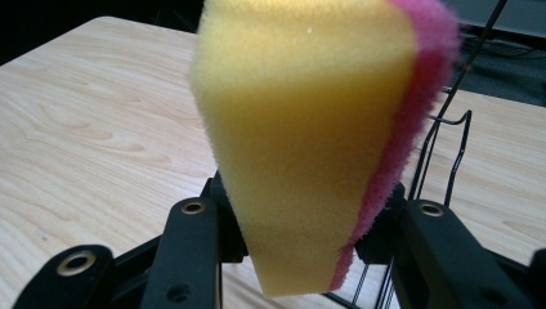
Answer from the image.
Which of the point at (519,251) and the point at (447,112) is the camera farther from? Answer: point at (447,112)
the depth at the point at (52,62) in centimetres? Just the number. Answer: 44.2
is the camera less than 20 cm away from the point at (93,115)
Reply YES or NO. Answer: NO
